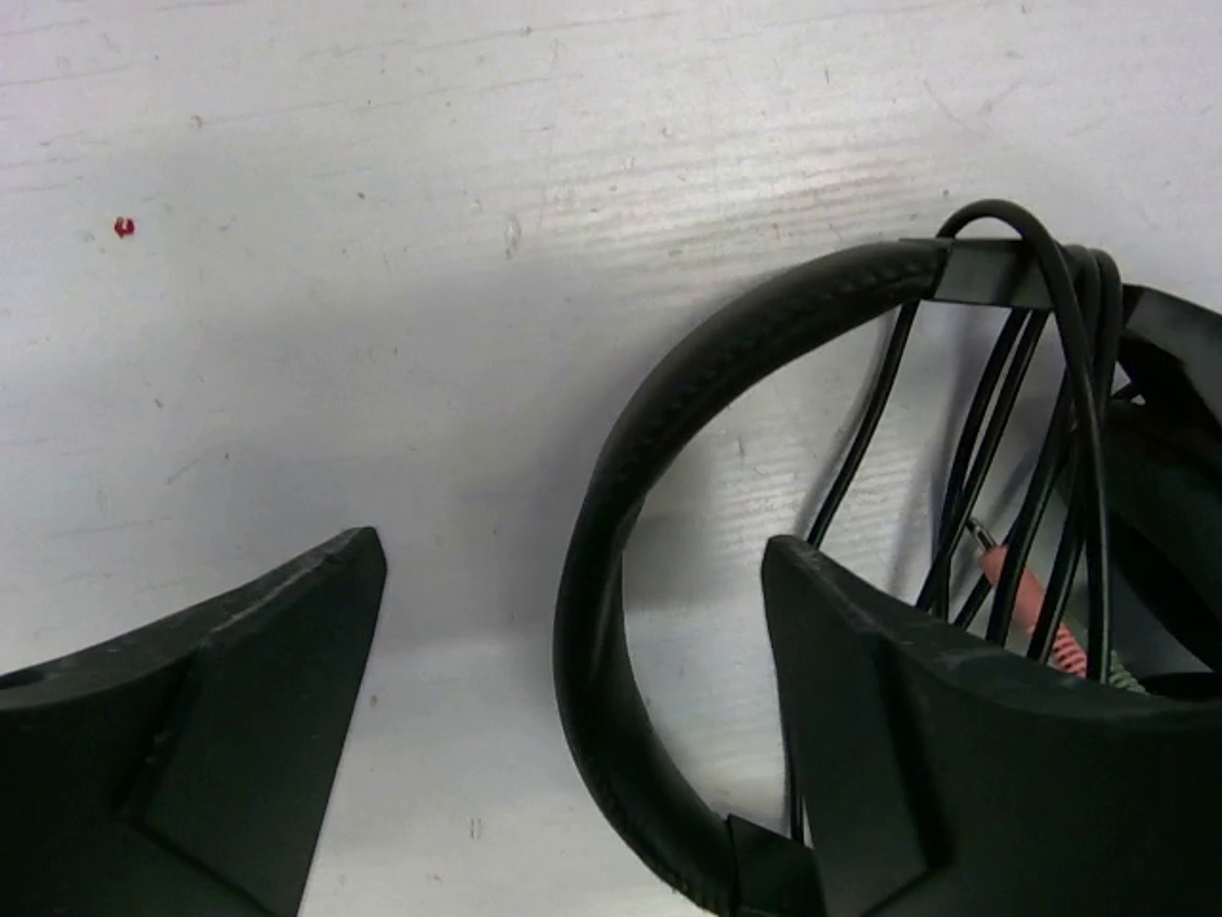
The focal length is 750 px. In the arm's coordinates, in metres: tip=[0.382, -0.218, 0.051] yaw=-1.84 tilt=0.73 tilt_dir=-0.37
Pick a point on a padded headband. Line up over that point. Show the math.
Padded headband: at (621, 497)
Spot straight below the gripper: (569, 549)
Offset right in the image ≈ 0.010 m
Offset up in the image ≈ 0.011 m
Image right, in the arm's axes = (cos(yaw), sin(yaw)) = (cos(-1.84), sin(-1.84)) = (-0.266, -0.964)
Image up, in the arm's axes = (-sin(yaw), cos(yaw)) = (0.964, -0.266)
Move = offset right × image right + offset up × image up = 0.010 × (-0.266, -0.964) + 0.011 × (0.964, -0.266) = (0.008, -0.013) m
New position = tip + move = (0.382, -0.218) + (0.008, -0.013) = (0.390, -0.231) m
Length of the move = √(0.008² + (-0.013)²) = 0.015 m
Already lined up (within 0.02 m)? 0.015 < 0.02, so yes
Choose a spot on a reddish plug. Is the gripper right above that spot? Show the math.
Reddish plug: at (1033, 600)
Spot straight below the gripper: (569, 549)
Offset right in the image ≈ 0.111 m
Offset up in the image ≈ -0.019 m
Image right, in the arm's axes = (cos(yaw), sin(yaw)) = (cos(-1.84), sin(-1.84)) = (-0.266, -0.964)
Image up, in the arm's axes = (-sin(yaw), cos(yaw)) = (0.964, -0.266)
Move = offset right × image right + offset up × image up = 0.111 × (-0.266, -0.964) + (-0.019) × (0.964, -0.266) = (-0.048, -0.102) m
New position = tip + move = (0.382, -0.218) + (-0.048, -0.102) = (0.334, -0.320) m
Length of the move = √((-0.048)² + (-0.102)²) = 0.113 m
Lined up (within 0.02 m)? 0.113 ≥ 0.02, so no
